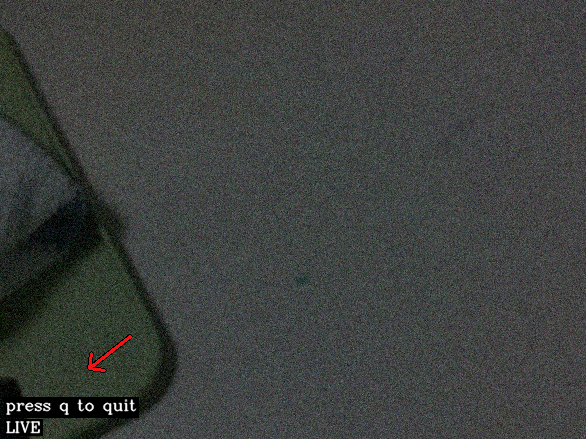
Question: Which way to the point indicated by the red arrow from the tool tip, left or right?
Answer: left

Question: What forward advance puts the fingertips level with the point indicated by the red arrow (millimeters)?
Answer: 189 millimetres

